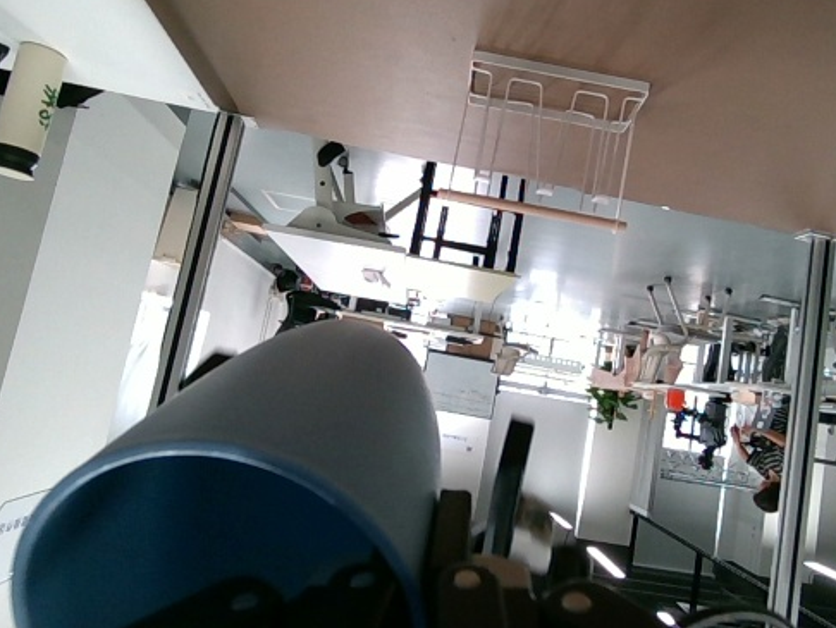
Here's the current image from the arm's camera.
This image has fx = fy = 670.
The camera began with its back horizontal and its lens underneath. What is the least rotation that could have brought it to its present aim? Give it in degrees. 85
